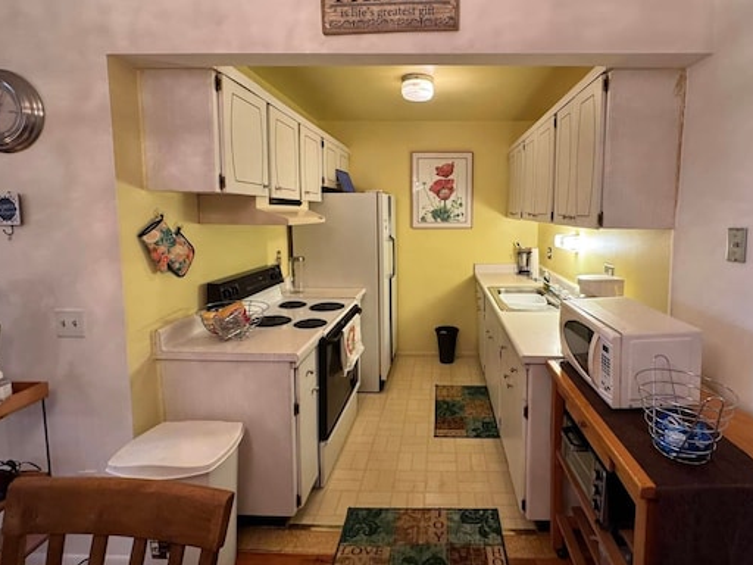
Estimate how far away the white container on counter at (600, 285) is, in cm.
221.1
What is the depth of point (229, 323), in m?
2.08
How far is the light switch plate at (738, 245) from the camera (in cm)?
143.6
